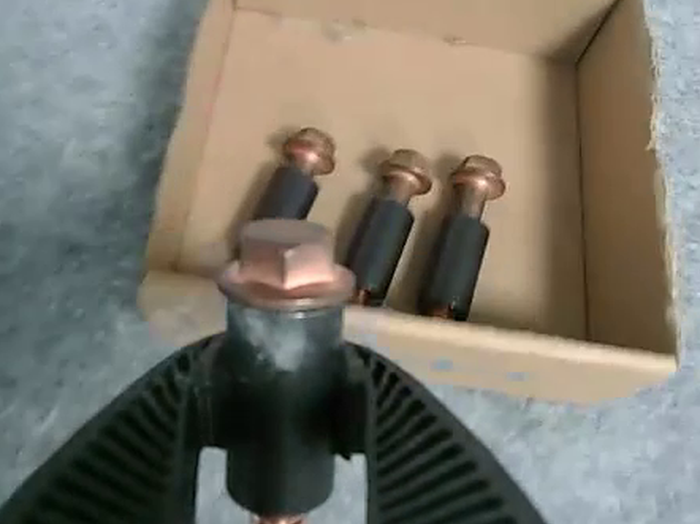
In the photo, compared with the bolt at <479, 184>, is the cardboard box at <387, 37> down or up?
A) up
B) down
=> A)
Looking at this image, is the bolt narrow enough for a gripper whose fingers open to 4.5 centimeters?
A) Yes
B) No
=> A)
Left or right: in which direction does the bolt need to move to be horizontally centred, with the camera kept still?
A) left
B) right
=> A)
